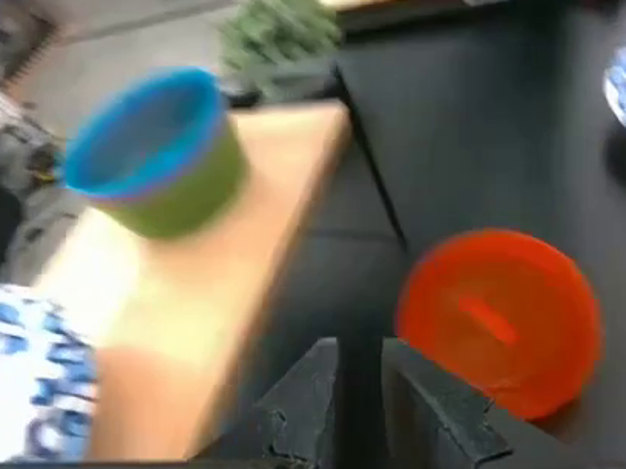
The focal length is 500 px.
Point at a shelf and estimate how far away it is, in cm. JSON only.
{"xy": [218, 236], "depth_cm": 32.9}
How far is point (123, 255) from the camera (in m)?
0.356
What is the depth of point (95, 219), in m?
0.394
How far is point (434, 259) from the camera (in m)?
0.315
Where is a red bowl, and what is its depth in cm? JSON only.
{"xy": [500, 318], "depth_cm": 31.0}
